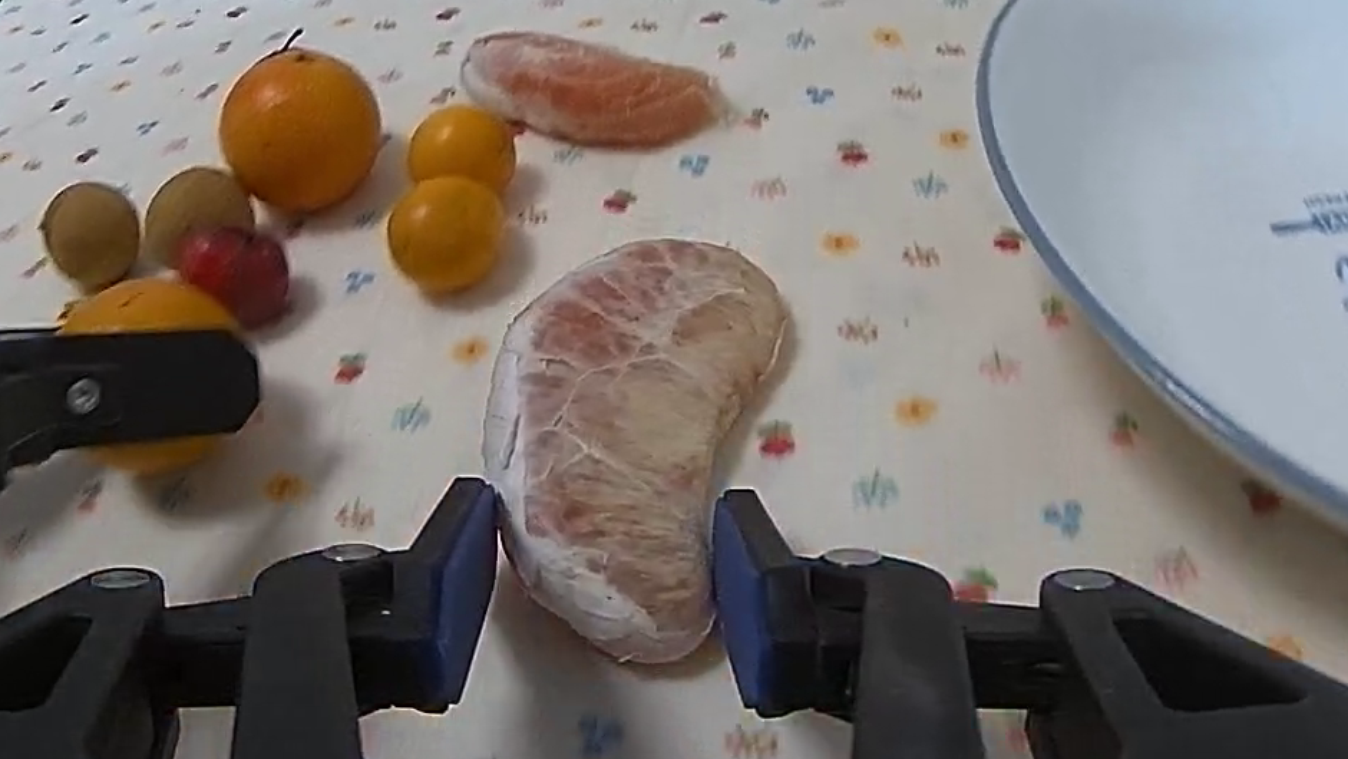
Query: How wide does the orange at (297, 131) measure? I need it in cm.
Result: 3.9 cm
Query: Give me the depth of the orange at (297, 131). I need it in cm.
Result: 24.3 cm
